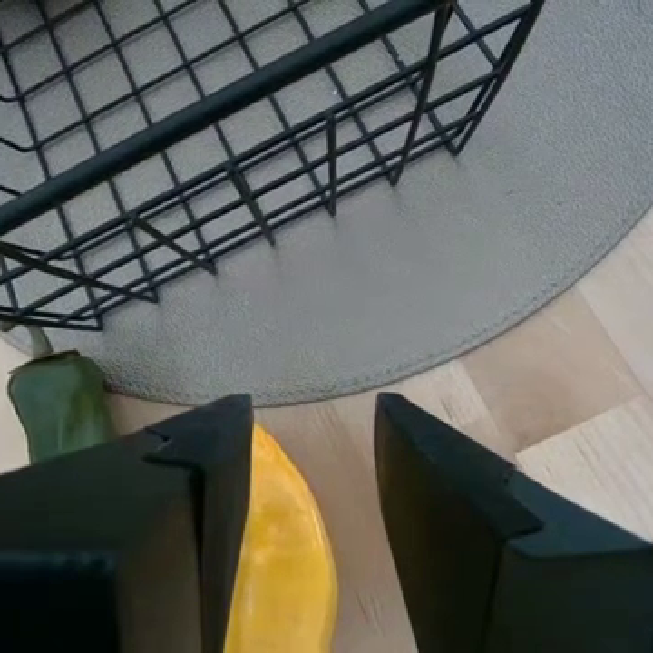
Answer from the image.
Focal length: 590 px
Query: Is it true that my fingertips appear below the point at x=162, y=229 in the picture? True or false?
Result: True.
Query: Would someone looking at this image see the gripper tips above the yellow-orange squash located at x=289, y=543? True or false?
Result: True.
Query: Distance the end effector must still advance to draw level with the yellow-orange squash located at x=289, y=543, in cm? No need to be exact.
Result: About 4 cm.
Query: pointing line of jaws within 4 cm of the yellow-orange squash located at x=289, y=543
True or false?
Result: False.
